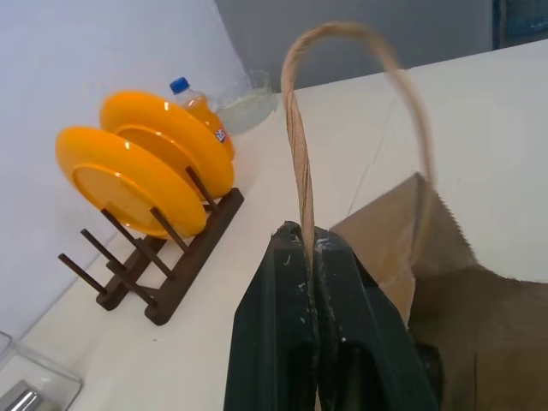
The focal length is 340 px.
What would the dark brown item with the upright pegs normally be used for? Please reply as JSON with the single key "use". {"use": "holding plates upright for drying or storage"}
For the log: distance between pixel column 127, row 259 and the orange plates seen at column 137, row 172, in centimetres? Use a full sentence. In the real scene, pixel column 127, row 259 and the orange plates seen at column 137, row 172 are separated by 17.6 cm, point to point.
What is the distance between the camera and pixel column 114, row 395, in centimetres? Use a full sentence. Pixel column 114, row 395 lies at roughly 33.2 cm from the camera.
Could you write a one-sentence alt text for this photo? A dark gripper holds the twisted handle of a brown paper bag over a pale countertop, with dishes in a rack near the wall.
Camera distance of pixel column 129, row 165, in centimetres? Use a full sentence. Pixel column 129, row 165 sits 33.1 cm from the camera.
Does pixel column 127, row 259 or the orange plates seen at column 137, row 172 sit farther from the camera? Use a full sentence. Of the pair pixel column 127, row 259 and the orange plates seen at column 137, row 172, the one farther out is pixel column 127, row 259.
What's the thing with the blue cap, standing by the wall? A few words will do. A bottle of orange drink
